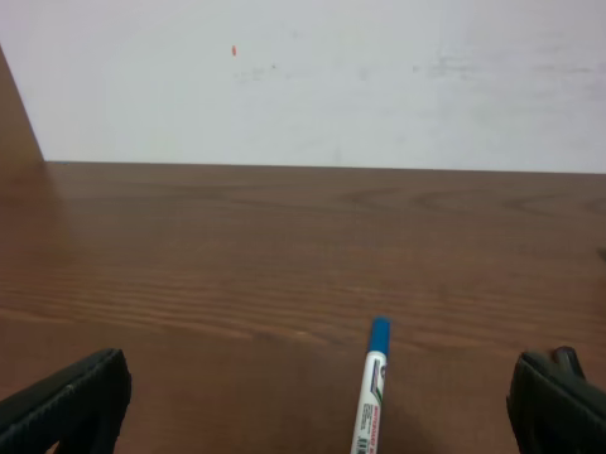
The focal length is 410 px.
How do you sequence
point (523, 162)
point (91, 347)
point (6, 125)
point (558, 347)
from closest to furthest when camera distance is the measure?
point (558, 347)
point (91, 347)
point (523, 162)
point (6, 125)

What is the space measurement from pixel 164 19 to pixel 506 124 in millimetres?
500

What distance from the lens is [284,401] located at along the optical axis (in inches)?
11.16

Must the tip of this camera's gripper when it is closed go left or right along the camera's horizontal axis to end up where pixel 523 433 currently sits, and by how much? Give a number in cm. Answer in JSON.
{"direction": "right", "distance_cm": 4.6}

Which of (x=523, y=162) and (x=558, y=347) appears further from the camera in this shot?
(x=523, y=162)

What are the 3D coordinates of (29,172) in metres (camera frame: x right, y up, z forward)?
(-0.458, 0.092, 0.696)

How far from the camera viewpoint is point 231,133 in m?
0.65

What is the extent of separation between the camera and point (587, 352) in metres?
0.30

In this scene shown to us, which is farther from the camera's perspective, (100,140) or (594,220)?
(100,140)

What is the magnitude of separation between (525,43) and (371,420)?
497mm

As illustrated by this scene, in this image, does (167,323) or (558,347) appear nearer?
(558,347)

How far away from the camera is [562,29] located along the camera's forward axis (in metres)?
0.49

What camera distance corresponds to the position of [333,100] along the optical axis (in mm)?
590

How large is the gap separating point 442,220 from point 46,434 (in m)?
0.47

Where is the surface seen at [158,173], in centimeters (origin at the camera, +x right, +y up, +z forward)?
(-23.1, 8.6, 66.4)

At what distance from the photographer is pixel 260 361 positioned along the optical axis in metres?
0.32

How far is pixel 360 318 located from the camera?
35.1 centimetres

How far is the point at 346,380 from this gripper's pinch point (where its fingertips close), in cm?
21.7

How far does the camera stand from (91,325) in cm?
36.3

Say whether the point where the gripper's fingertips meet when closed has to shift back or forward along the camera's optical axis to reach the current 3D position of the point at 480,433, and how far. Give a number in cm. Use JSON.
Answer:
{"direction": "forward", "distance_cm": 15.9}

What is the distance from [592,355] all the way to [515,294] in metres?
0.08

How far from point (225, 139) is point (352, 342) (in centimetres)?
43.3

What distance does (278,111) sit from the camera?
2.015 ft

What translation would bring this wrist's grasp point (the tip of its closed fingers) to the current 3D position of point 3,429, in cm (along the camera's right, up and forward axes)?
(-4.6, 0.4, -3.4)

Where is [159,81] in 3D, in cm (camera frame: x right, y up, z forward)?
(-21.6, 22.1, 62.4)

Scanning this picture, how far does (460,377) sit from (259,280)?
0.20m

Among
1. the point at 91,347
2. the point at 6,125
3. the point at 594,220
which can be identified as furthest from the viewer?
the point at 6,125
